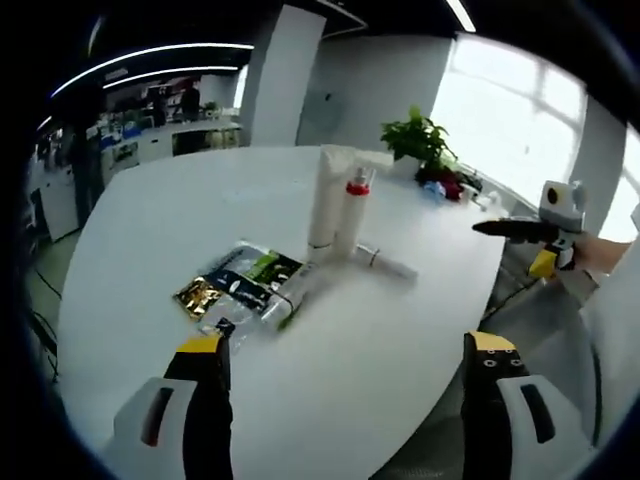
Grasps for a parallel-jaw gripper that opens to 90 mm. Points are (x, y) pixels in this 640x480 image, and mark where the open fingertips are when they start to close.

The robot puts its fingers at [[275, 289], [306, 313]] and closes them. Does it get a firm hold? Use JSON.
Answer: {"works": true}

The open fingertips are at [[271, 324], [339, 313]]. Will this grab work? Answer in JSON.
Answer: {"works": false, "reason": "finger_hits_object"}

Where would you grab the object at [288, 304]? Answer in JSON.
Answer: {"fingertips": [[264, 297], [326, 288]]}

